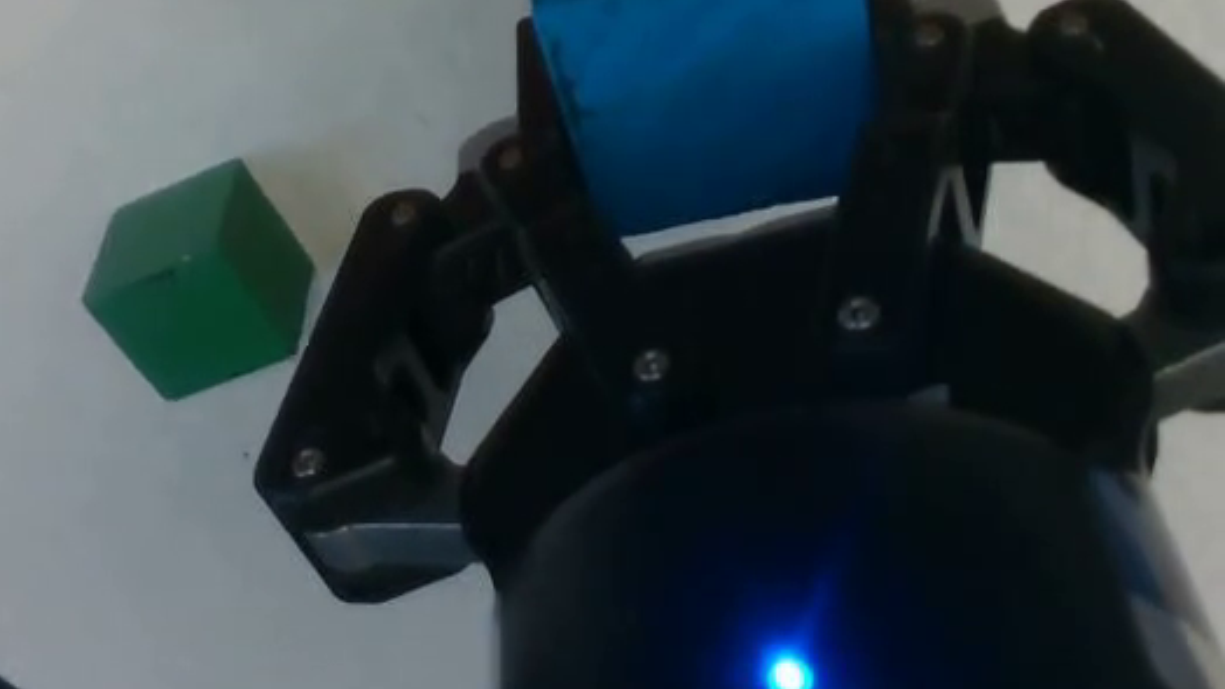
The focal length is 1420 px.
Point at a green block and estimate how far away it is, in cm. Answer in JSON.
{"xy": [199, 283], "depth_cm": 43.7}
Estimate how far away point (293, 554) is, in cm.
58.3
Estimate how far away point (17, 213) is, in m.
0.484
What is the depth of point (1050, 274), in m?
0.491
